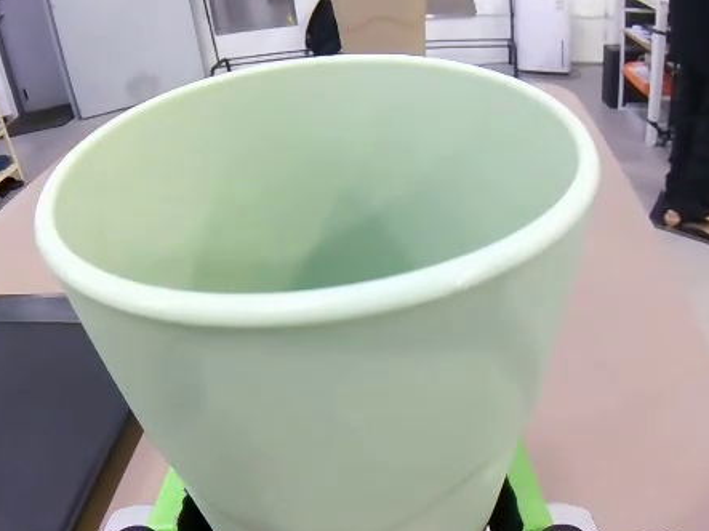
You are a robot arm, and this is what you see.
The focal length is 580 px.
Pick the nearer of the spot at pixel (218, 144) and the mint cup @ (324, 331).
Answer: The mint cup @ (324, 331).
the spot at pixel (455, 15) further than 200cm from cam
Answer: Yes.
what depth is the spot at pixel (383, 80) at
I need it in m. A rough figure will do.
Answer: 0.11m.
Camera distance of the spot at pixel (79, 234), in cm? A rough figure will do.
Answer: 8cm.
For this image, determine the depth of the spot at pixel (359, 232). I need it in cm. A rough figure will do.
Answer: 13cm.
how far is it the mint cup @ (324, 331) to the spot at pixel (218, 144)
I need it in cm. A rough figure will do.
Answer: 7cm.
